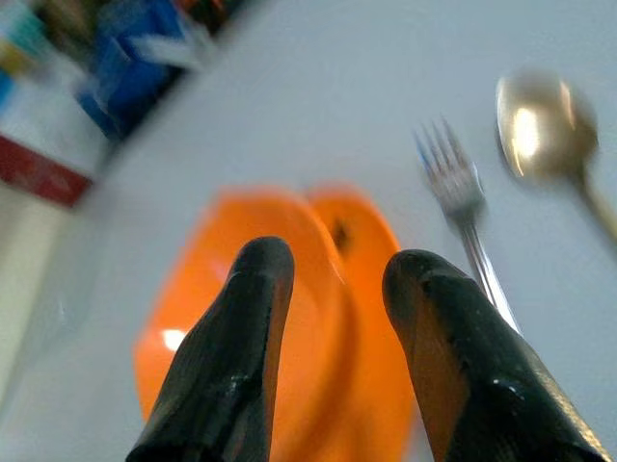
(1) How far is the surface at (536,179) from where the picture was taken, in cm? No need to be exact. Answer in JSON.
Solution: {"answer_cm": 21}
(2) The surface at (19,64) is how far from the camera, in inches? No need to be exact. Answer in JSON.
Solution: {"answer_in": 36}
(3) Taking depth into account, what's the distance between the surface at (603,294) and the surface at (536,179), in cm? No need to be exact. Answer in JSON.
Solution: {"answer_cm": 7}
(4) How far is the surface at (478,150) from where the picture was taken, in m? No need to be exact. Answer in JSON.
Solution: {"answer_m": 0.24}
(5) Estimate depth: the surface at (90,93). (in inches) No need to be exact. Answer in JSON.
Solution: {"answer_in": 34}
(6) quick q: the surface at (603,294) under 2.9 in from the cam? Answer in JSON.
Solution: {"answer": false}
